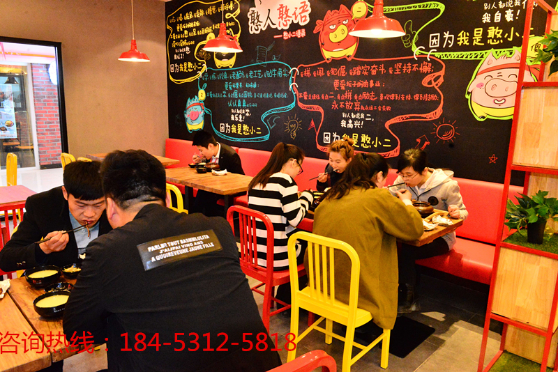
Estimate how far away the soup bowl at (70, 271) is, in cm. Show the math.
Edges: (62, 269), (81, 269)
Physical size ≈ 7.6 cm
Apparent size = 81 - 62 = 19 px
Focal length ≈ 420 px
Distance = focal length * physical size / apparent size = 420 * 7.6 / 19 = 168.0 cm
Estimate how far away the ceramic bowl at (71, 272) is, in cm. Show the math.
Edges: (62, 269), (81, 269)
Physical size ≈ 7.6 cm
Apparent size = 81 - 62 = 19 px
Distance = focal length * physical size / apparent size = 420 * 7.6 / 19 = 168.0 cm
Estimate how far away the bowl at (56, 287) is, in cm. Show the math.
Edges: (44, 288), (73, 286)
Physical size ≈ 10.1 cm
Apparent size = sqrt((73 - 44)^2 + (288 - 286)^2) = 29 px
Distance = focal length * physical size / apparent size = 420 * 10.1 / 29 = 146.3 cm
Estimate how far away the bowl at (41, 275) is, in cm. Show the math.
Edges: (26, 279), (60, 272)
Physical size ≈ 13.4 cm
Apparent size = sqrt((60 - 26)^2 + (279 - 272)^2) = 35 px
Distance = focal length * physical size / apparent size = 420 * 13.4 / 35 = 160.8 cm
